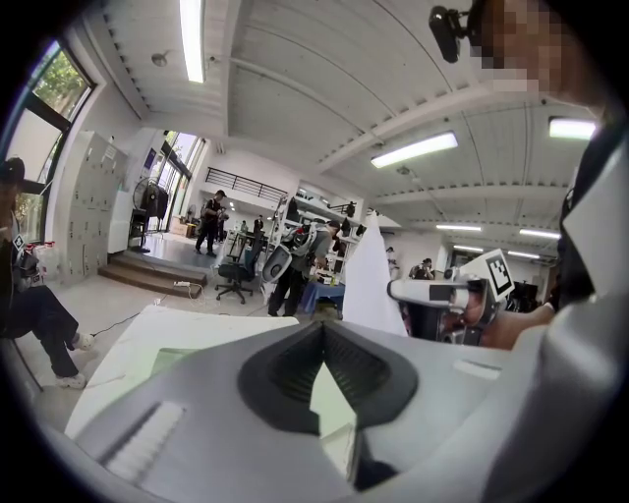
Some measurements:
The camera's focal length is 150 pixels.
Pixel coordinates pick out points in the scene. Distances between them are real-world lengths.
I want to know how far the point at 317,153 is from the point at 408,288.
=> ~310 centimetres.
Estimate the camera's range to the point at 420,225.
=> ~447 centimetres.
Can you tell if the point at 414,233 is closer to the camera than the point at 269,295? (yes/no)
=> No.
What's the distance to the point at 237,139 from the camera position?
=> ~213 centimetres.
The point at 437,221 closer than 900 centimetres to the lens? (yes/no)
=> Yes.
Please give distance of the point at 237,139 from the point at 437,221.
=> ~572 centimetres.
